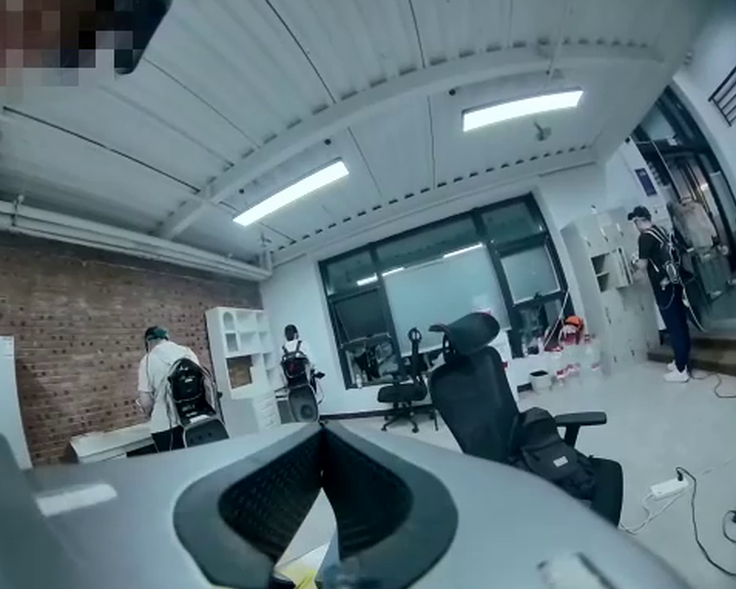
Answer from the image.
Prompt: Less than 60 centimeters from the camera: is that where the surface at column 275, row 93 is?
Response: no

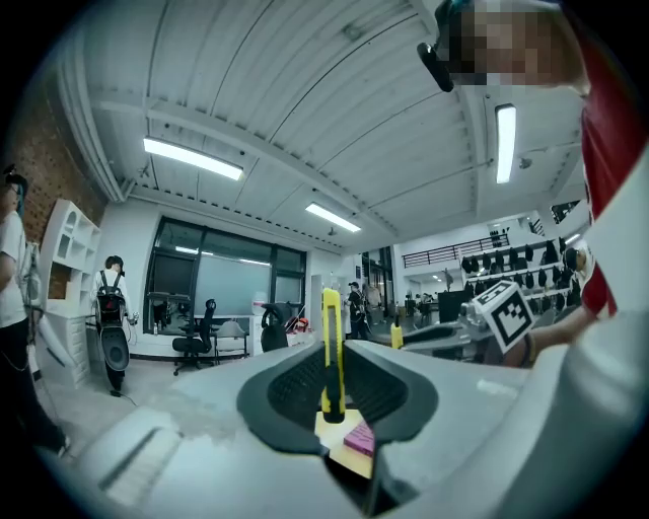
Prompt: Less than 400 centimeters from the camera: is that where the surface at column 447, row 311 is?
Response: yes

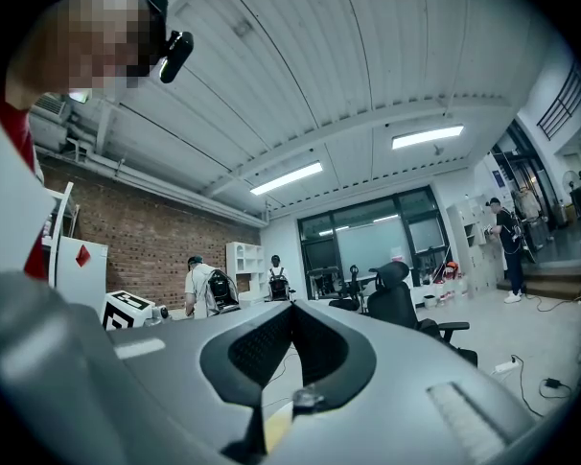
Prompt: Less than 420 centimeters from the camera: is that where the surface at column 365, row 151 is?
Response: yes

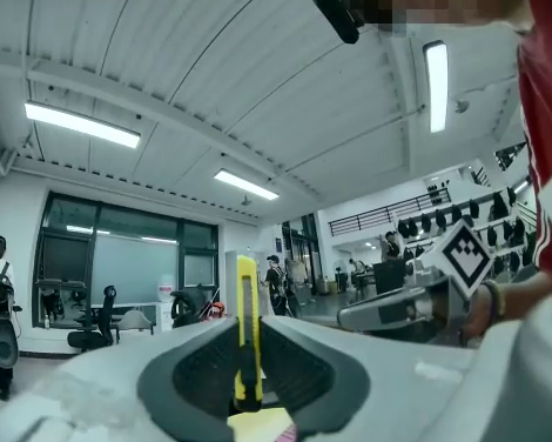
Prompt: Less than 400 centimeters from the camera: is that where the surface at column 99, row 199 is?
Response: yes

